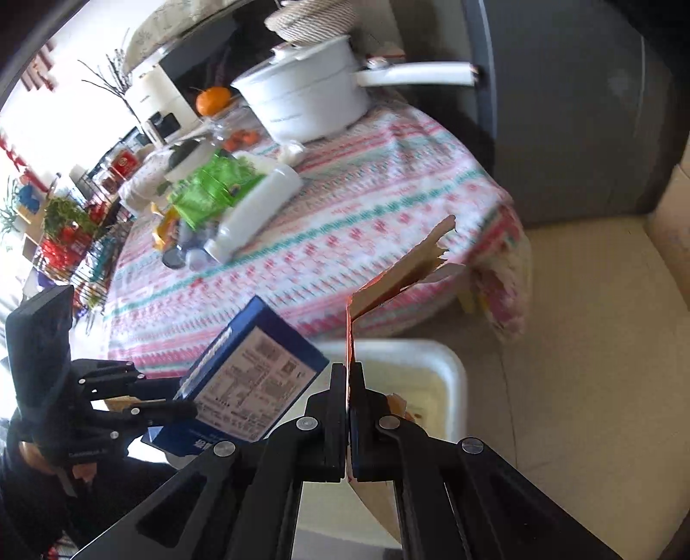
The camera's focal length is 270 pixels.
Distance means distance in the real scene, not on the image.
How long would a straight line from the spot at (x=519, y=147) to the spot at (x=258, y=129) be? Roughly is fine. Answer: 0.56 m
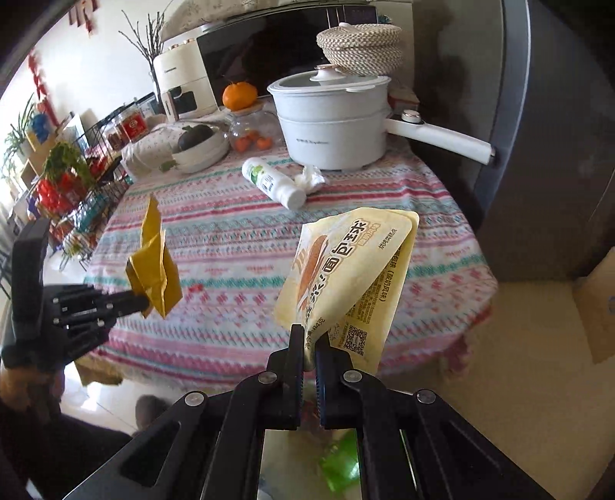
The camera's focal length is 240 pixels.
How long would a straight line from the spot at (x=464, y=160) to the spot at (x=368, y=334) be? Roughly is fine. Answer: 0.51 m
